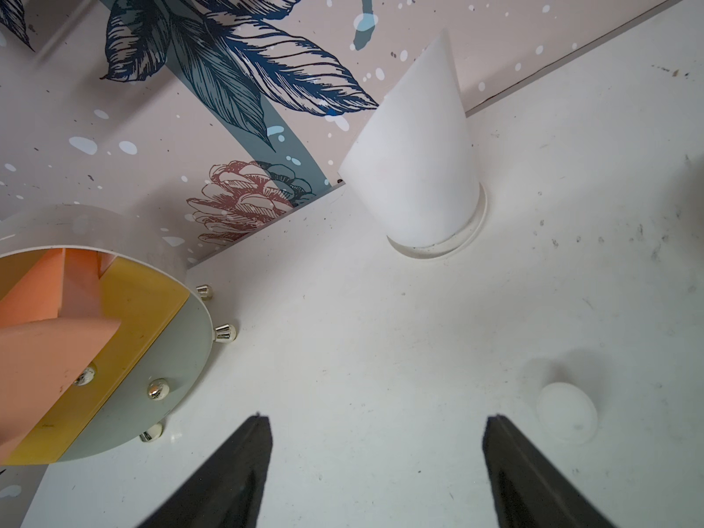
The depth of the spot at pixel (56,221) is 12.8 in.
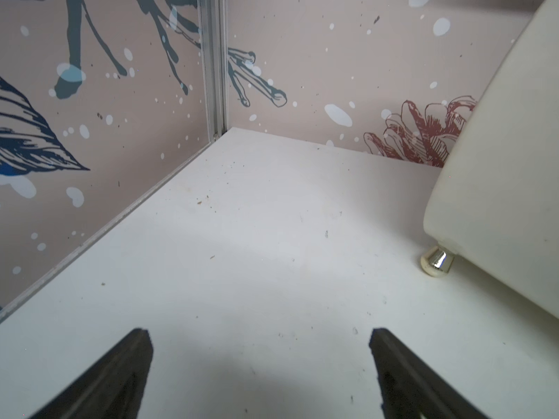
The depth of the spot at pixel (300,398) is 6.6 in.
